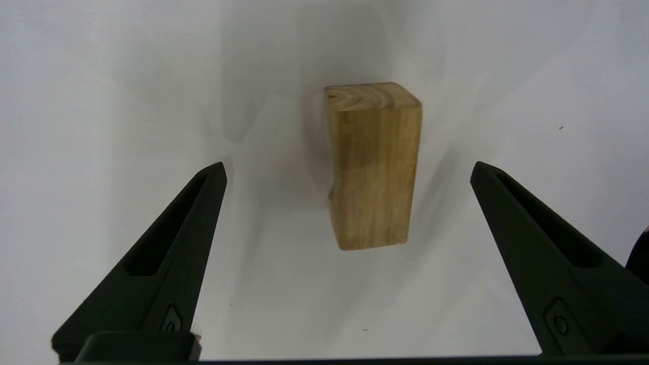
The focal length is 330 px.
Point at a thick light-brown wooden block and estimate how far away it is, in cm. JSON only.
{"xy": [372, 109], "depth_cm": 10.4}
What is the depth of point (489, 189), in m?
0.115
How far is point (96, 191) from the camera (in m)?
0.141
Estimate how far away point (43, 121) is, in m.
0.123
